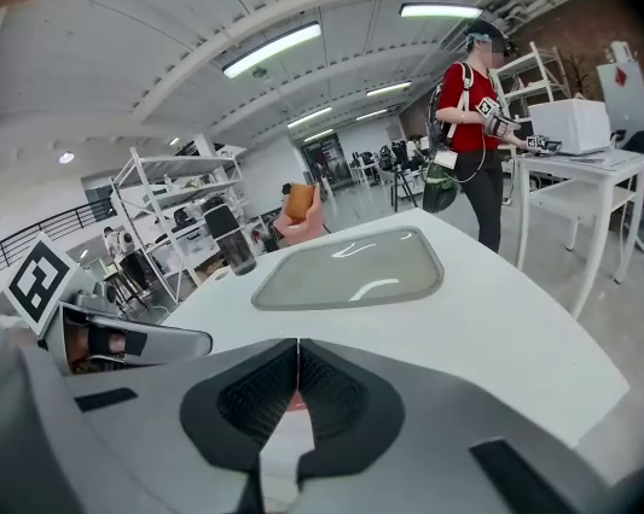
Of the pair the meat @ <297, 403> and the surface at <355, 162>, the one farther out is the surface at <355, 162>.
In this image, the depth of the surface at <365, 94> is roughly three hundred eighty-nine centimetres.
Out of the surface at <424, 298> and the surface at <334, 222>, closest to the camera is the surface at <424, 298>.
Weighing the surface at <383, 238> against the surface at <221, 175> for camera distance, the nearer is the surface at <383, 238>.
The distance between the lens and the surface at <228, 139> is three hundred sixty-five centimetres.
